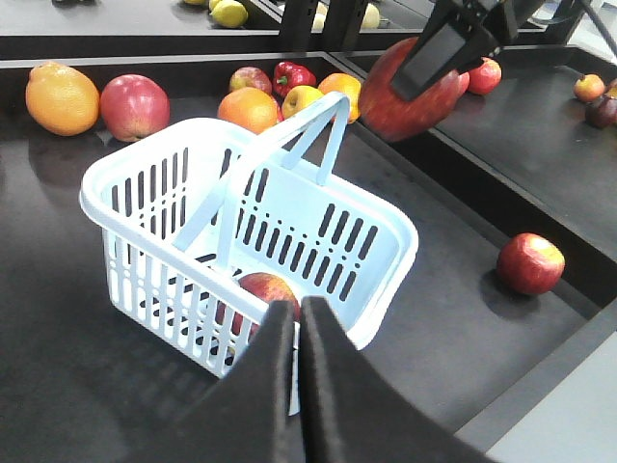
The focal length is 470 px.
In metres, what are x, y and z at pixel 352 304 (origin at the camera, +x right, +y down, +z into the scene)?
(0.060, 0.100, 0.515)

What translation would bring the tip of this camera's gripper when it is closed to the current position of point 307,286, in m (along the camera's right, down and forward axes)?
(0.011, 0.055, 0.423)

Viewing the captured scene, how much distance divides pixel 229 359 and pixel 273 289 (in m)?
0.07

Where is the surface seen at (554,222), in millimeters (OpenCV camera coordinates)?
(369, 14, 686)

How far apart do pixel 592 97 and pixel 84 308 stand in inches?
54.64

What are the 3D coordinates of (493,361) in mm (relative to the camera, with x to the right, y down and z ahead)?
(221, 167, 540)

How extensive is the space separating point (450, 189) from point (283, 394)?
774 millimetres

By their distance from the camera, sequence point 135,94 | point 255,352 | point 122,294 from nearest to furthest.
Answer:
1. point 255,352
2. point 122,294
3. point 135,94

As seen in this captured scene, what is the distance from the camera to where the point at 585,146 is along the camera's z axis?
1111 millimetres

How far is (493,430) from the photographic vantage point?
0.39m

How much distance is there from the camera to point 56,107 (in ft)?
2.02

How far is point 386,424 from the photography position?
66 mm

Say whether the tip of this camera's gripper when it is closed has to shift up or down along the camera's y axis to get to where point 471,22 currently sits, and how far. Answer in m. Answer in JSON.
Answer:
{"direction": "up", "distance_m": 0.161}

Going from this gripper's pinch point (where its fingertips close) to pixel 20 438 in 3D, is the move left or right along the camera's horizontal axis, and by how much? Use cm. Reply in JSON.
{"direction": "left", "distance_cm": 20.9}

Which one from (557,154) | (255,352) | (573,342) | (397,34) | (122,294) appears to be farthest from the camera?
(397,34)

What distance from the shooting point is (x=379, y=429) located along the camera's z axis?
0.211ft

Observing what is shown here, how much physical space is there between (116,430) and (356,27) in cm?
88.9

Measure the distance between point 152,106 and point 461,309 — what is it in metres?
0.48

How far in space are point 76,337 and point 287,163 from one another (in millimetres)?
258

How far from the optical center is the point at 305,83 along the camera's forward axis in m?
0.89

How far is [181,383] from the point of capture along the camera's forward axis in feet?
1.40

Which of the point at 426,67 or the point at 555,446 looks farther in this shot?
the point at 555,446

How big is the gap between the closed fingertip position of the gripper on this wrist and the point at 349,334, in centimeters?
22.4

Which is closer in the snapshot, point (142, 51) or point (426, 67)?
point (426, 67)

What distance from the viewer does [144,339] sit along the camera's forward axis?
0.45 metres

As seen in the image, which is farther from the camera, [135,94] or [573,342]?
[135,94]

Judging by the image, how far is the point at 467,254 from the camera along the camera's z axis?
0.68 meters
